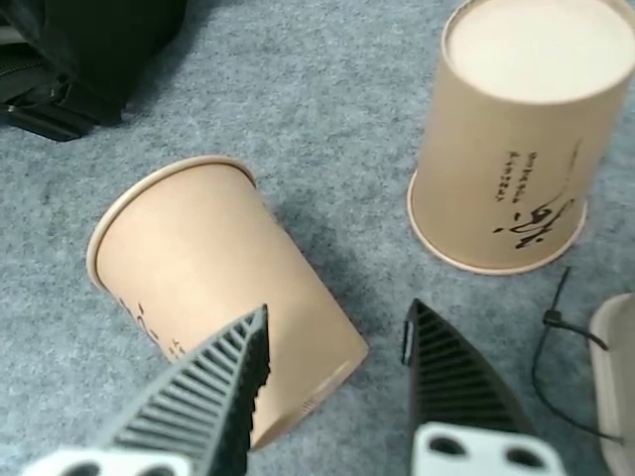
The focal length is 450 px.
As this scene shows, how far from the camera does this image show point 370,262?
0.683 ft

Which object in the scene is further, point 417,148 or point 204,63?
point 204,63

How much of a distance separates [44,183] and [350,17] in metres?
0.219

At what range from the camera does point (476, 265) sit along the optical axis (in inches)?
7.56

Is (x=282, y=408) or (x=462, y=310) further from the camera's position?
(x=462, y=310)

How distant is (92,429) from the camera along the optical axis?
19.8 cm

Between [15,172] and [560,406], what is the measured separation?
32.4 centimetres

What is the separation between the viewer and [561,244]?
18.6 cm

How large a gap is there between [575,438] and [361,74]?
209 mm

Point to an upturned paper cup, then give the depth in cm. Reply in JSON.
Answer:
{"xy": [515, 148], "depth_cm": 13.4}

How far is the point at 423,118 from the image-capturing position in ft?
0.789

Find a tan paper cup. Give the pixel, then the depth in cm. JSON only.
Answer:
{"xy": [213, 268], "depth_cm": 14.8}

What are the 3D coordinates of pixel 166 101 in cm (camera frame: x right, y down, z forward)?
(-9.6, -8.9, 29.0)

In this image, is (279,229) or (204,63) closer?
(279,229)

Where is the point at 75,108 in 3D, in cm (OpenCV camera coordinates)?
(-13.5, -7.4, 25.4)

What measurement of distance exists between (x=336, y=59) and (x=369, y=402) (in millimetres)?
200

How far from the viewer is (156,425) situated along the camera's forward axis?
0.269 feet

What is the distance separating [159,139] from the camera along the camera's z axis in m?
0.275

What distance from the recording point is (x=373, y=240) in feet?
0.699
